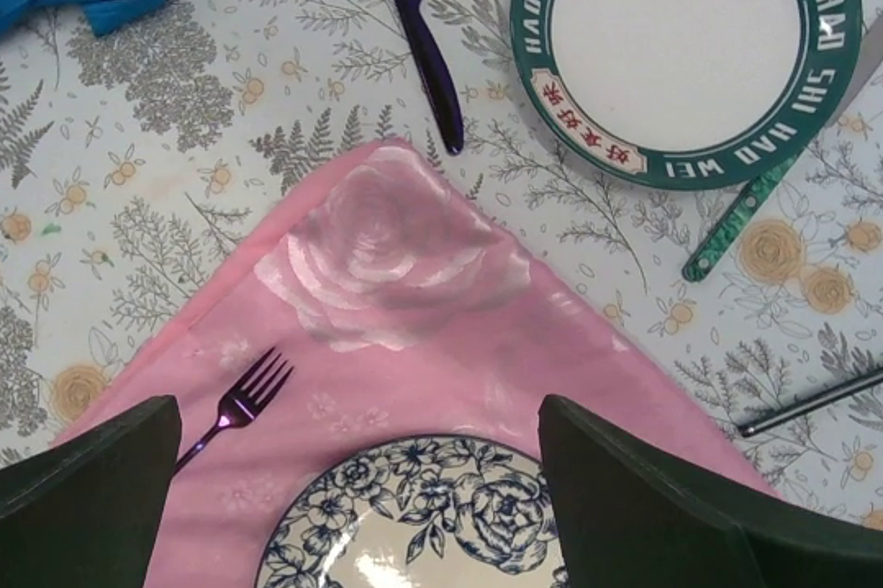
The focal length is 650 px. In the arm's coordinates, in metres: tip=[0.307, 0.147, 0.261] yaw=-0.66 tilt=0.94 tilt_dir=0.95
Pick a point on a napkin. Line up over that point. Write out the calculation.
Napkin: at (415, 320)
Spot straight below the gripper: (379, 385)
Gap right in the image ≈ 0.021 m
Gap up in the image ≈ 0.038 m
Image right, in the arm's axes = (cos(yaw), sin(yaw)) = (cos(-0.66), sin(-0.66)) = (0.790, -0.613)
Image up, in the arm's axes = (-sin(yaw), cos(yaw)) = (0.613, 0.790)
Move = gap right × image right + gap up × image up = 0.021 × (0.790, -0.613) + 0.038 × (0.613, 0.790) = (0.040, 0.017) m
Target = tip + move = (0.307, 0.147) + (0.040, 0.017) = (0.347, 0.164) m
Distance to move = √(0.040² + 0.017²) = 0.043 m
Lined up to begin with (within 0.02 m)? 0.043 ≥ 0.02, so no
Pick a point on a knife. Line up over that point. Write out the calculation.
Knife: at (436, 90)
Spot straight below the gripper: (379, 385)
Gap right in the image ≈ 0.035 m
Gap up in the image ≈ 0.180 m
Image right, in the arm's axes = (cos(yaw), sin(yaw)) = (cos(-0.66), sin(-0.66)) = (0.790, -0.613)
Image up, in the arm's axes = (-sin(yaw), cos(yaw)) = (0.613, 0.790)
Move = gap right × image right + gap up × image up = 0.035 × (0.790, -0.613) + 0.180 × (0.613, 0.790) = (0.138, 0.121) m
Target = tip + move = (0.307, 0.147) + (0.138, 0.121) = (0.445, 0.268) m
Distance to move = √(0.138² + 0.121²) = 0.184 m
Lined up to begin with (within 0.02 m)? 0.184 ≥ 0.02, so no
